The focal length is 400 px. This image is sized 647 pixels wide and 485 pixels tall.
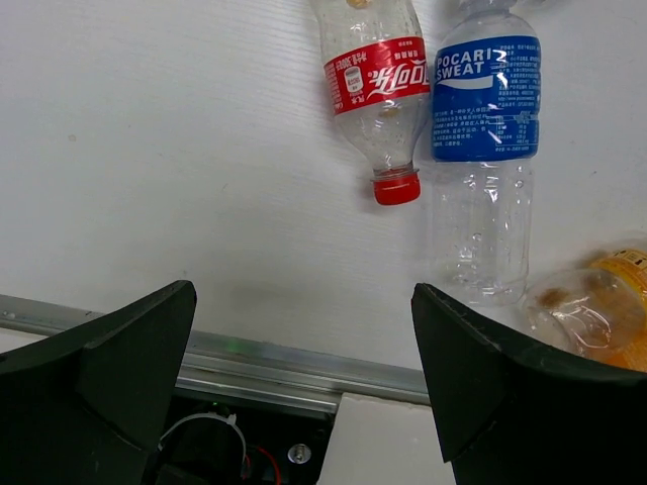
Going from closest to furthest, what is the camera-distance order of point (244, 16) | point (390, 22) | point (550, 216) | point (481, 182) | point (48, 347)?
point (48, 347), point (390, 22), point (481, 182), point (244, 16), point (550, 216)

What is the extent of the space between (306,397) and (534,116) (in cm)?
26.4

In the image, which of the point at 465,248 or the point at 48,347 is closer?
the point at 48,347

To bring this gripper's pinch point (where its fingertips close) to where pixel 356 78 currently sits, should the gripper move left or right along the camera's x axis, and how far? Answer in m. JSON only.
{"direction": "right", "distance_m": 0.028}

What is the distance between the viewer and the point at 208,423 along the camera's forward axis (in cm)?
30.3

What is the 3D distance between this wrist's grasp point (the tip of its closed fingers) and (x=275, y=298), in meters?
0.161

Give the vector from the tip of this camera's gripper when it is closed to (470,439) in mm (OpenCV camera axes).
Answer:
(42, 29, -56)

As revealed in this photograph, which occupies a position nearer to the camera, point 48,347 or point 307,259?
point 48,347

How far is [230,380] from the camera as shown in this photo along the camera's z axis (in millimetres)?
328

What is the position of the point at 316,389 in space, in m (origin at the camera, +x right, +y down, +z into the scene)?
(0.001, 0.121, 0.336)

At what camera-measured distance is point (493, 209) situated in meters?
0.241

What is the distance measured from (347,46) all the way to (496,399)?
0.198 metres

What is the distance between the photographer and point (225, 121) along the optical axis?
0.900 ft

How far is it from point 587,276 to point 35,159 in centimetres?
40.6

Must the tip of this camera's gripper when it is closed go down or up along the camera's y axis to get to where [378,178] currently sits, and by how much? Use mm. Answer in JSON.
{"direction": "up", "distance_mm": 60}

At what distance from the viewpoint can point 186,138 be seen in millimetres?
276

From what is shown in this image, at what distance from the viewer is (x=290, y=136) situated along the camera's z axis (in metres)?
0.278

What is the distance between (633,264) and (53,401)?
13.13 inches

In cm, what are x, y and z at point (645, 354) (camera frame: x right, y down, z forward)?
(23.0, 7.5, 27.4)

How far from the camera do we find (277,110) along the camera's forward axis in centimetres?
27.4

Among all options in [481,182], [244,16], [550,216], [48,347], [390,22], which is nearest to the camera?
[48,347]

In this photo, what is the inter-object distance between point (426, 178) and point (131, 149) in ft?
0.690

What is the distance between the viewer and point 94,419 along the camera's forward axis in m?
0.084

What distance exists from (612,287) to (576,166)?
9.1cm

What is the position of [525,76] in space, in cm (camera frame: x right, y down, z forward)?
(11.7, -9.5, 21.9)

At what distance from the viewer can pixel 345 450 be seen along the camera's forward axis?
1.088 ft

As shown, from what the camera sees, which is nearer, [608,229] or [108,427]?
[108,427]
